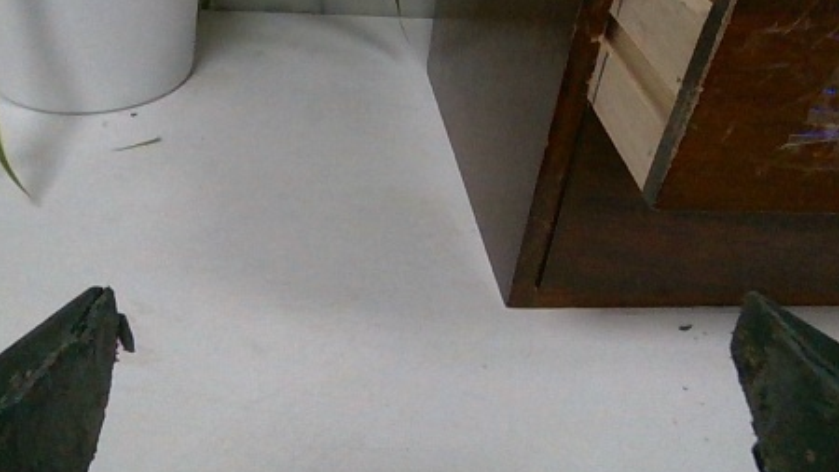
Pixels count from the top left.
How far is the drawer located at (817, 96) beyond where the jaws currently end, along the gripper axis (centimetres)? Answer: 11.5 cm
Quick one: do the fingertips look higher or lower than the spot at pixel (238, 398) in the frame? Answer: higher
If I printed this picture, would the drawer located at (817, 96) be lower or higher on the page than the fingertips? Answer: higher
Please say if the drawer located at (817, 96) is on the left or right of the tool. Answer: right
